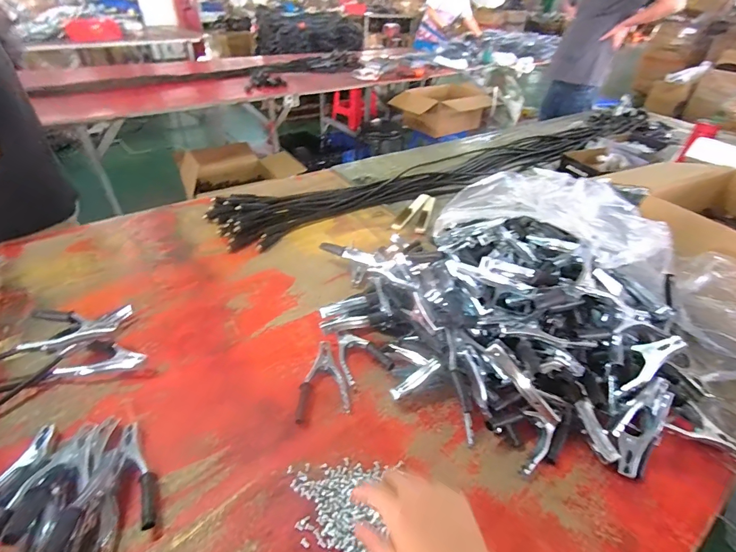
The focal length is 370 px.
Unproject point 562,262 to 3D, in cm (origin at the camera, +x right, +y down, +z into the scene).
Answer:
(32.2, -2.2, 61.1)

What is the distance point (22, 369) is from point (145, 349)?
7.57 inches

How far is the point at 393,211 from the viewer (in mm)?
1095

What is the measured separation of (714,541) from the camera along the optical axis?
3.663ft

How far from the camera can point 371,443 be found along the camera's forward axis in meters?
0.538

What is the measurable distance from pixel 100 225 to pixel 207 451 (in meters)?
0.754

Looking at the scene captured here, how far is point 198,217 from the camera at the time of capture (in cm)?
100.6

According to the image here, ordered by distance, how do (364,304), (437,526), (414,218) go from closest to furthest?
1. (437,526)
2. (364,304)
3. (414,218)

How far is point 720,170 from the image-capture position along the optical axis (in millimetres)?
929

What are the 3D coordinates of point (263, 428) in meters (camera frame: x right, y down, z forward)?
(-0.155, 0.227, 0.548)

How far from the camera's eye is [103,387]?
0.594 metres

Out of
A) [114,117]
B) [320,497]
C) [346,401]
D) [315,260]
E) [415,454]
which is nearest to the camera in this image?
[320,497]

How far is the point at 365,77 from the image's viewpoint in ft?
8.040

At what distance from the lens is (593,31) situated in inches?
82.38

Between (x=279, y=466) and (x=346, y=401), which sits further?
(x=346, y=401)

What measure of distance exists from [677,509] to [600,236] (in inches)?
15.29

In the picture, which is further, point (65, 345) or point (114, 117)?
point (114, 117)

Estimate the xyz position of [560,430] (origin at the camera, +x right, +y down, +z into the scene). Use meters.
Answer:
(0.286, 0.229, 0.548)

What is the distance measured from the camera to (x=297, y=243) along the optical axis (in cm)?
92.6

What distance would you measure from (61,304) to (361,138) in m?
2.286

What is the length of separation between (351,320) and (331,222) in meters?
0.408

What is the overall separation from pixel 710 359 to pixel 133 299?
3.542 ft

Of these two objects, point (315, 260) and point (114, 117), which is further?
point (114, 117)
